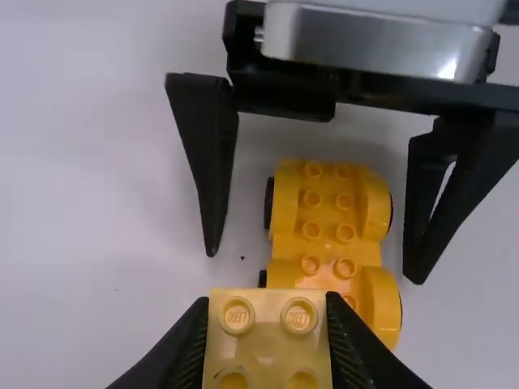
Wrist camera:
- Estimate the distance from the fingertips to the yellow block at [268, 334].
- Roughly 1.3 cm.
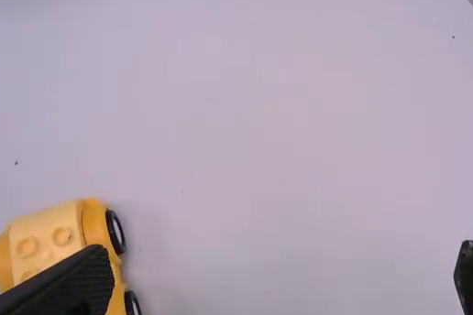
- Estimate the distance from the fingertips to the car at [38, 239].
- Roughly 14.9 cm.
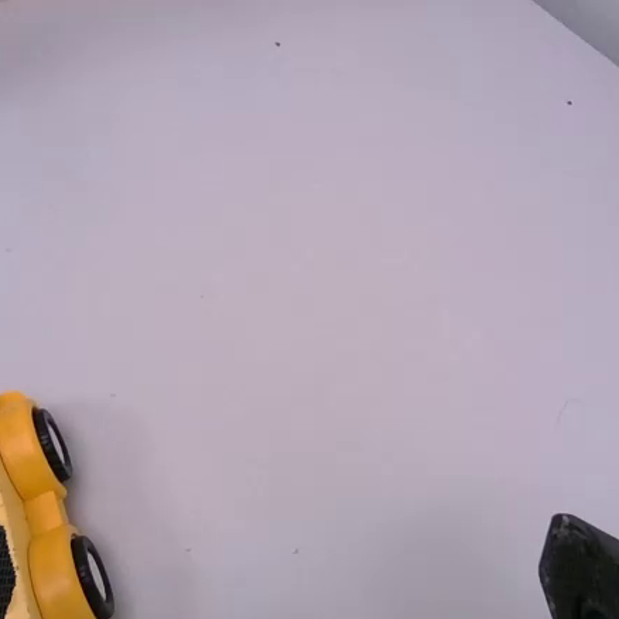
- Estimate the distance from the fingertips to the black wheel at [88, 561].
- Roughly 9.3 cm.
